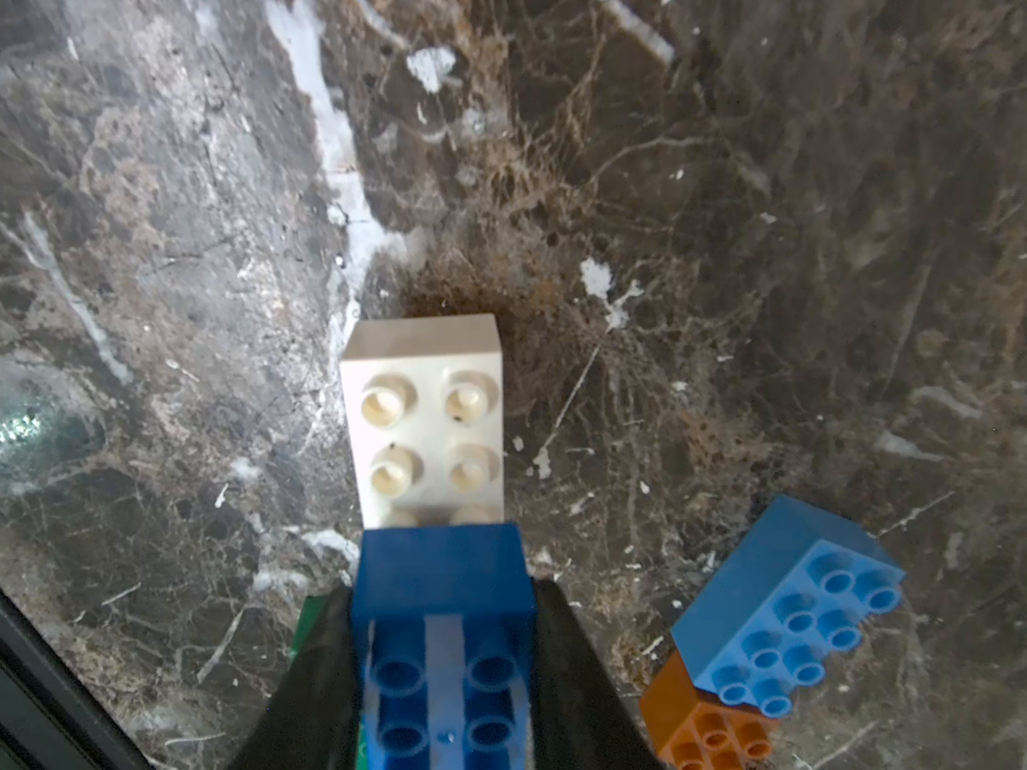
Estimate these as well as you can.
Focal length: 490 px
Operator: To slide the light blue oblong brick located at (x=789, y=609) away from the white brick located at (x=426, y=421), which way do I push it, right or left, from the camera's view?
A) right
B) left
Robot: A) right
Operator: Suppose a laser rangefinder on the camera measures both. Which reflection returns sooner, the light blue oblong brick located at (x=789, y=609) or the white brick located at (x=426, y=421)?
A) the white brick
B) the light blue oblong brick
Robot: A) the white brick
Operator: If the white brick located at (x=426, y=421) were shoved sideways into the light blue oblong brick located at (x=789, y=609), which side of the white brick located at (x=426, y=421) would take the hit, left or right, as the camera sees it?
A) right
B) left
Robot: A) right
Operator: Is the dark blue lego brick located at (x=443, y=623)'s center x pixel coordinate less than the orange brick located at (x=705, y=727)'s?
A) no
B) yes
Robot: B) yes
Operator: Working leftmost-first in the camera view, which should be grasped before the other, the orange brick located at (x=705, y=727) or the dark blue lego brick located at (x=443, y=623)?
A) the dark blue lego brick
B) the orange brick
Robot: A) the dark blue lego brick
